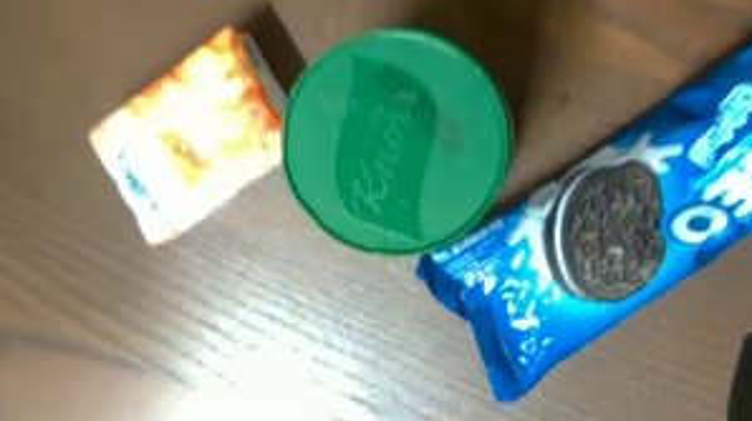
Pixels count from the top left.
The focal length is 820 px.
[request] What's the minimum gripper opening that fits around the green cap (m)? Answer in JSON.
[reply] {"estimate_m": 0.065}
[request] I'd like the distance from the camera to the green cap. Measure in m. Answer in JSON.
[reply] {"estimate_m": 0.234}
